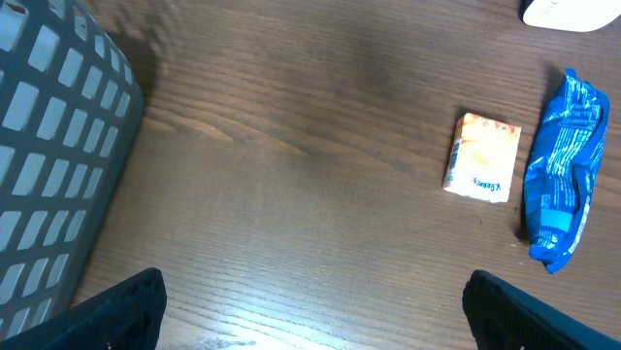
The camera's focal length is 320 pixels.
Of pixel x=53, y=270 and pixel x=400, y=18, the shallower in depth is pixel x=53, y=270.
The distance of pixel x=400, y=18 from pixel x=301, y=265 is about 28.4 centimeters.
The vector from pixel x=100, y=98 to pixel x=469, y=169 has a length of 31.7 centimeters.
